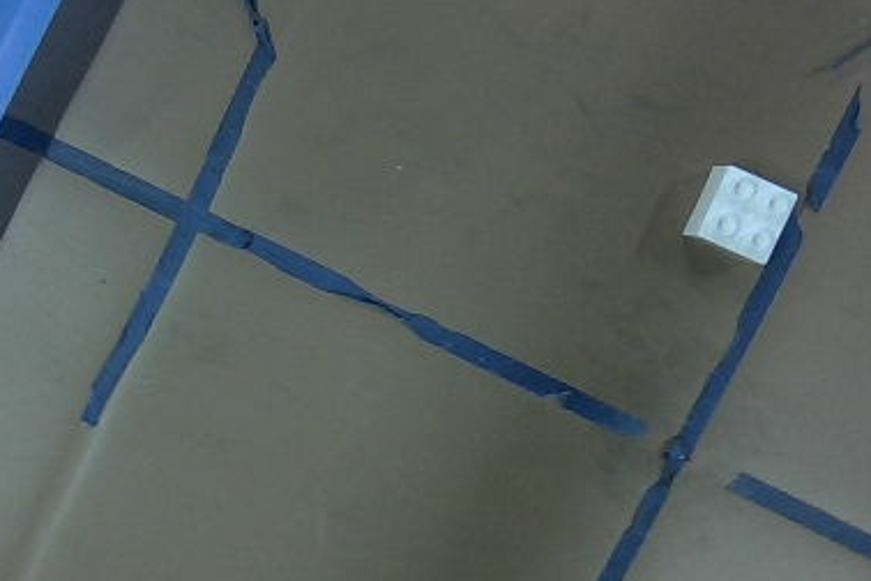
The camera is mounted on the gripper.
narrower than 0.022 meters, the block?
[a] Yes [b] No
b
